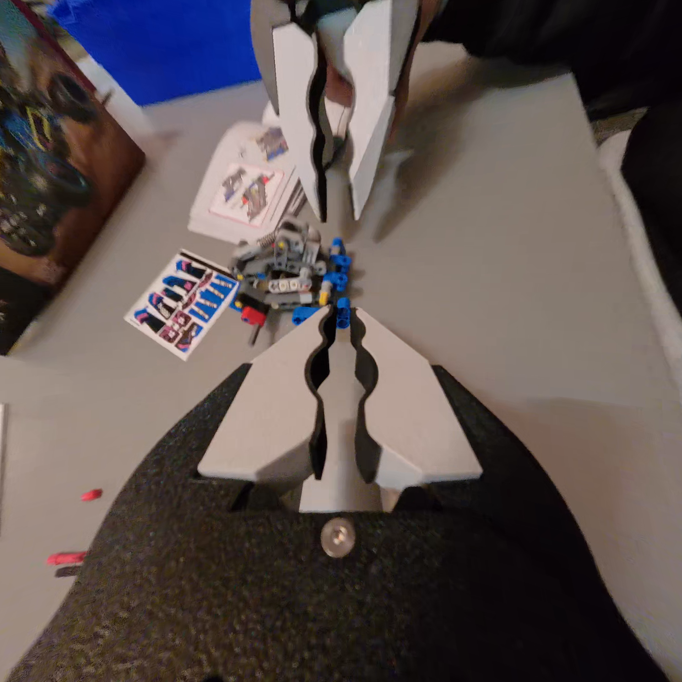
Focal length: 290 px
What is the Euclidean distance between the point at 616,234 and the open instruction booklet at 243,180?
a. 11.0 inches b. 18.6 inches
a.
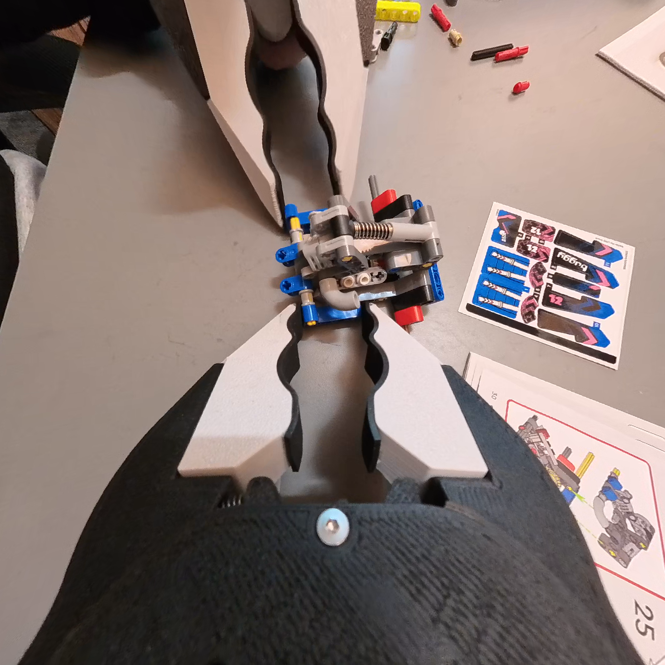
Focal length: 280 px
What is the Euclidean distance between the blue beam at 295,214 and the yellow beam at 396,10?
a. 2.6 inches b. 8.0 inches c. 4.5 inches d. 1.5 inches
b.
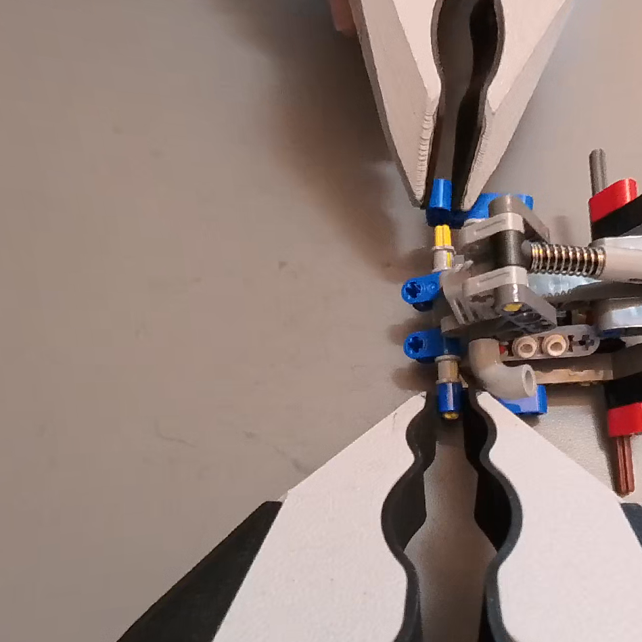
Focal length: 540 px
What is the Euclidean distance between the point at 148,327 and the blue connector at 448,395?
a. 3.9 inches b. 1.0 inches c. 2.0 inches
a.
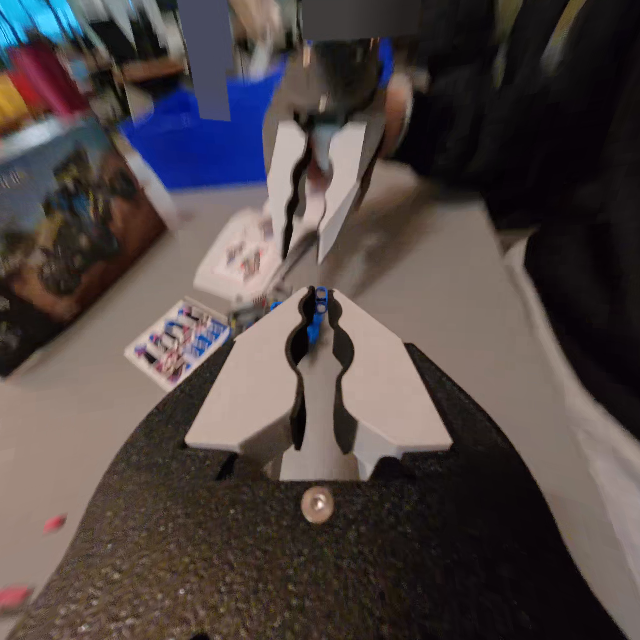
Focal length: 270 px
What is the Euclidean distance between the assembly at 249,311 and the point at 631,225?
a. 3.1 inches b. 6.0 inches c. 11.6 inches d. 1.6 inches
c.
